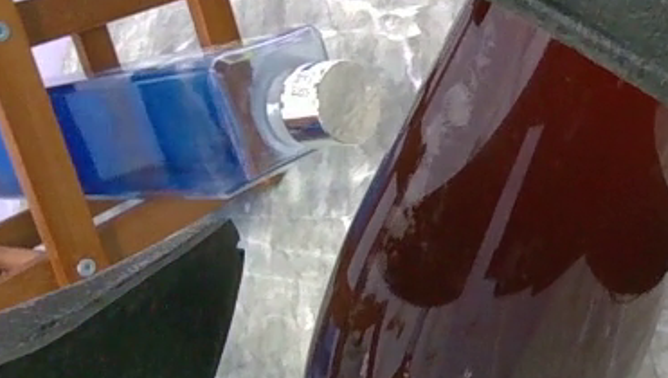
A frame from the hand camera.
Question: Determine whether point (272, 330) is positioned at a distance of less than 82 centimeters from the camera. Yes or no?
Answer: yes

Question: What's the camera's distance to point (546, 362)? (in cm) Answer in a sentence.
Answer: Point (546, 362) sits 14.2 centimeters from the camera.

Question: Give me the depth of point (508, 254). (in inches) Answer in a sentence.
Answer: Point (508, 254) sits 5.3 inches from the camera.

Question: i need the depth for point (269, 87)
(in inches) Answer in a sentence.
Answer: Along the camera's viewing axis, point (269, 87) is 12.5 inches out.

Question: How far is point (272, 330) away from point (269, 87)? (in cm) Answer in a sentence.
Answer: The Euclidean distance from point (272, 330) to point (269, 87) measures 13.5 centimeters.

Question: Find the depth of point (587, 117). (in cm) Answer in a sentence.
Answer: Along the camera's viewing axis, point (587, 117) is 12.3 centimeters out.

